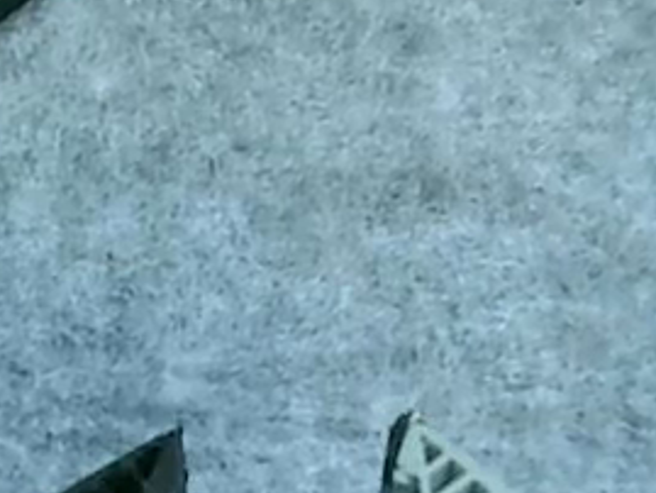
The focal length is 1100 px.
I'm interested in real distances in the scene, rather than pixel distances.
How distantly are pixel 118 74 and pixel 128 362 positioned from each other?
39mm

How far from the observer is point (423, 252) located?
0.147 metres

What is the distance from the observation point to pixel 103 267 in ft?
0.480

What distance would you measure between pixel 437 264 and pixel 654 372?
0.101 feet

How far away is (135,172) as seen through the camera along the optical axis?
148 mm

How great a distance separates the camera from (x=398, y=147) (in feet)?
0.490

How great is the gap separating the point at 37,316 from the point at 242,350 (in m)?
0.028

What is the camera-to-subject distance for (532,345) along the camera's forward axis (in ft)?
0.476

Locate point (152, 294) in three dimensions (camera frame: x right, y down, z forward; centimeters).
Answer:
(-2.3, 0.6, 14.6)

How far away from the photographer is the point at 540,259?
0.147 meters

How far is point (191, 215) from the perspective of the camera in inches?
5.81

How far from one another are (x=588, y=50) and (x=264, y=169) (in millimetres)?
46

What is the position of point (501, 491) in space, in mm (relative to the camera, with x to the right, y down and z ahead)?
(18, 25, 113)

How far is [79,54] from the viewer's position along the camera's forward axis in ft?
0.496

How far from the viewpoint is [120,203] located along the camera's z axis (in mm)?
148

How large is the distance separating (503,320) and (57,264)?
2.35 inches

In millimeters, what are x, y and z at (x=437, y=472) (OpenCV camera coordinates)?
(12, 24, 117)
